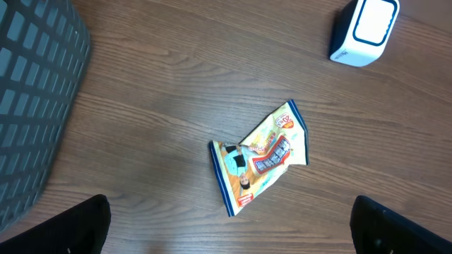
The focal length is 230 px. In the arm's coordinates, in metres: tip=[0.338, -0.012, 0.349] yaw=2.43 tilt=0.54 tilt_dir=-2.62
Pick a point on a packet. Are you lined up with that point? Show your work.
Packet: pixel (251, 162)
Going straight down, the gripper lands at: (190, 154)
Gap right in the image ≈ 0.110 m
Gap up in the image ≈ -0.012 m
Image right, in the arm's axes = (cos(yaw), sin(yaw)) = (cos(2.43), sin(2.43)) = (-0.757, 0.653)
Image up, in the arm's axes = (-sin(yaw), cos(yaw)) = (-0.653, -0.757)
Move = gap right × image right + gap up × image up = 0.110 × (-0.757, 0.653) + (-0.012) × (-0.653, -0.757) = (-0.075, 0.081) m
Target = tip + move = (0.338, -0.012) + (-0.075, 0.081) = (0.263, 0.069) m
Length of the move = √((-0.075)² + 0.081²) = 0.110 m
Lined up (within 0.02 m)? 0.110 ≥ 0.02, so no
